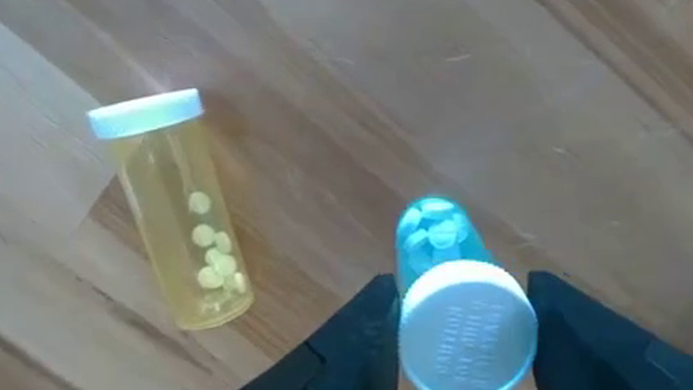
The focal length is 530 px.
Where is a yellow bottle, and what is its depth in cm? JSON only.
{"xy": [185, 212], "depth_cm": 16.1}
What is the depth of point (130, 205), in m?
0.162
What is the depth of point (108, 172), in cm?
15.9
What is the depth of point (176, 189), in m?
0.158
